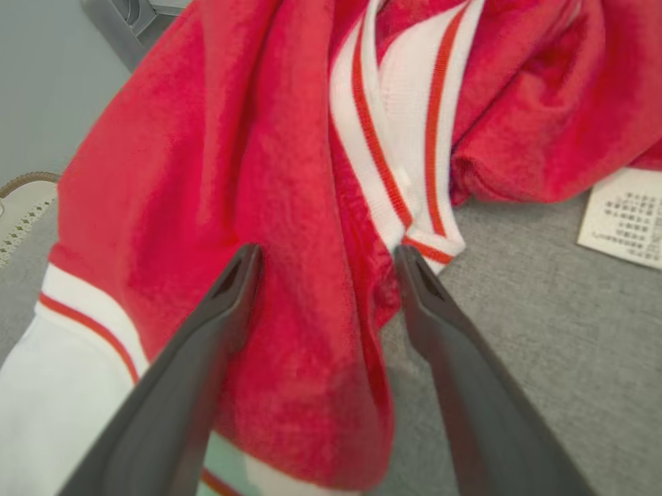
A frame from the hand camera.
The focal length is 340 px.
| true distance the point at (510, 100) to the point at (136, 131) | 126 mm |
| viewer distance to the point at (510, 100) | 101 mm |
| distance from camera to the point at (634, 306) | 101 mm |
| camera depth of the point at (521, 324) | 105 mm |
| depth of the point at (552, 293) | 106 mm |
